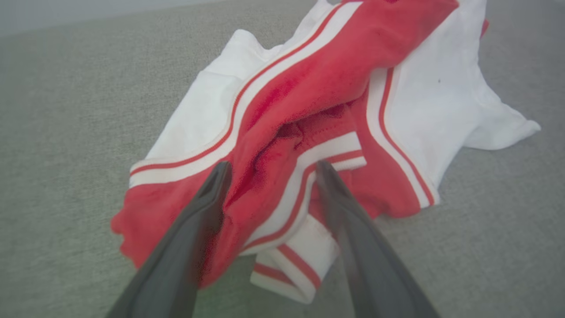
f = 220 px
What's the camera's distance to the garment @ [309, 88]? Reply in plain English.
The photo places the garment @ [309, 88] at a depth of 91 millimeters.
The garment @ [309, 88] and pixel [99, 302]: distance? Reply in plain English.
Measured in 3D, the distance from the garment @ [309, 88] to pixel [99, 302] is 134 millimeters.
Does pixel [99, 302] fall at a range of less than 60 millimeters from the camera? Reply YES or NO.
NO.
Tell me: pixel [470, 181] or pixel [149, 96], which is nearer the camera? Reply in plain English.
Of pixel [470, 181] and pixel [149, 96], the shallower in depth is pixel [470, 181].
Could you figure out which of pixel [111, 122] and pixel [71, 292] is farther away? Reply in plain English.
Of pixel [111, 122] and pixel [71, 292], the camera is farther from pixel [111, 122].
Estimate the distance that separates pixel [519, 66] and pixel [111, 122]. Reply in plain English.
The distance of pixel [519, 66] from pixel [111, 122] is about 367 millimeters.
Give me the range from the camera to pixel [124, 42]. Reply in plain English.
The distance between the lens and pixel [124, 42] is 203 millimeters.
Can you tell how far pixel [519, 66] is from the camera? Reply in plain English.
Seen from the camera, pixel [519, 66] lies at a depth of 203 millimeters.
